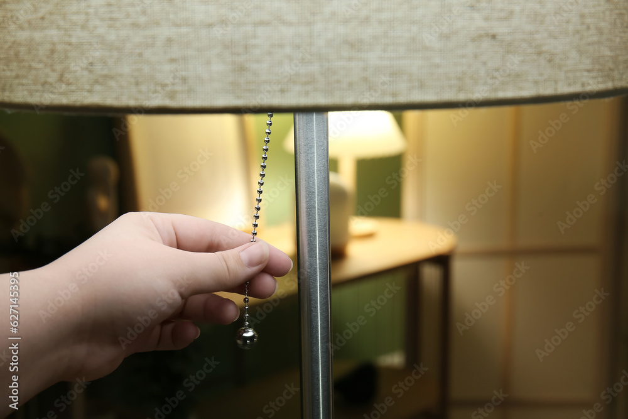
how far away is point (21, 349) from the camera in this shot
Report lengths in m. 0.426 meters
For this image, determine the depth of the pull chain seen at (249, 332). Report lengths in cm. 44.3 centimeters
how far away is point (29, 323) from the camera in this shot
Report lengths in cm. 41.9 centimeters
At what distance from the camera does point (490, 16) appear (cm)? 30.5 centimeters
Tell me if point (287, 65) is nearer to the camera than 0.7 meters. yep
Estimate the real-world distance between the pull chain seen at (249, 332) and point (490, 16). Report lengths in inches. 8.8 inches
